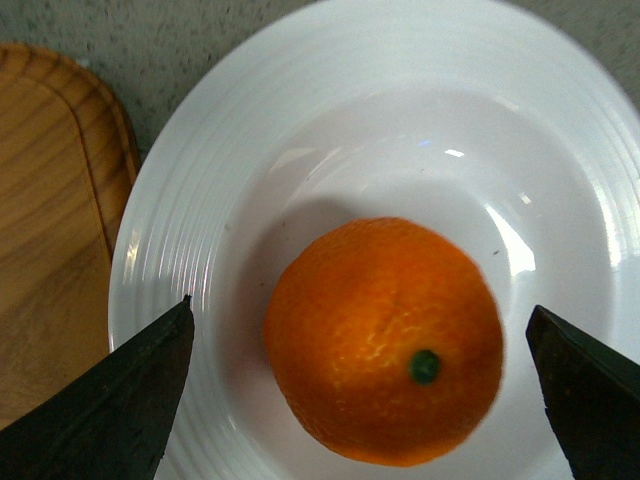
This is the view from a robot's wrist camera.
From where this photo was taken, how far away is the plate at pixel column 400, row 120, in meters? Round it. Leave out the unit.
0.15
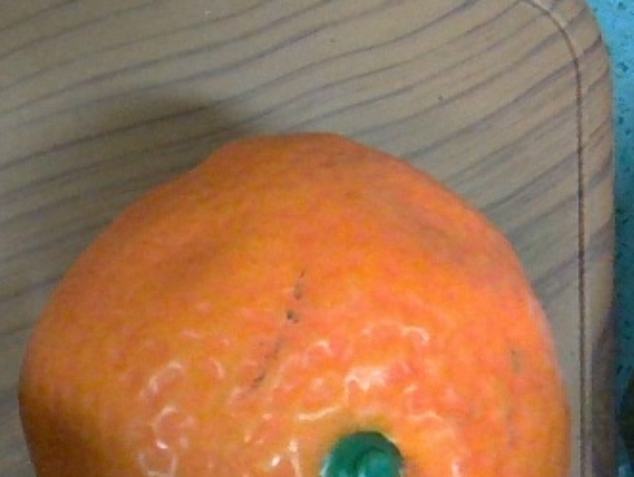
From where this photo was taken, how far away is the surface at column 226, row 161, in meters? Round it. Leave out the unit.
0.09
